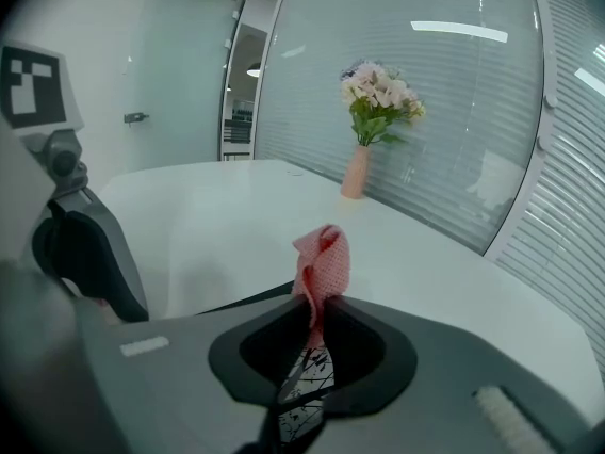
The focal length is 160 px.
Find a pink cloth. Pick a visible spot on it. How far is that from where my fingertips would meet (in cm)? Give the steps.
Where the fingertips would meet: pixel (306, 290), depth ≈ 10.7 cm
Pink cloth: pixel (323, 264), depth ≈ 10.4 cm
Ahead = object depth - fingertip depth = 10.4 - 10.7 = -0.3 cm
Right of the fingertips ≈ 1.1 cm
Down from the fingertips ≈ -2.0 cm
Straight-line distance = √(ahead² + right² + down²) = √((-0.3)² + 1.1² + (-2.0)²) = 2.3 cm
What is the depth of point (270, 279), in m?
0.150
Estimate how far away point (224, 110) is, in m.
1.314
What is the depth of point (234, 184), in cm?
34.0
